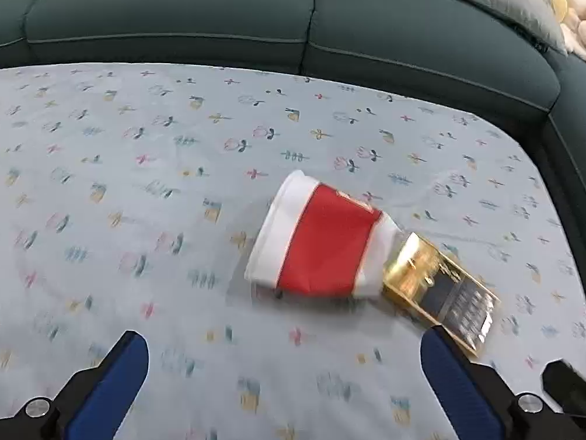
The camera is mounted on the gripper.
The true width of the crushed red-and-white paper cup is 79mm.
distance from the light patterned cloth located at x=12, y=219 to the crushed red-and-white paper cup located at x=324, y=242 is roughly 245mm
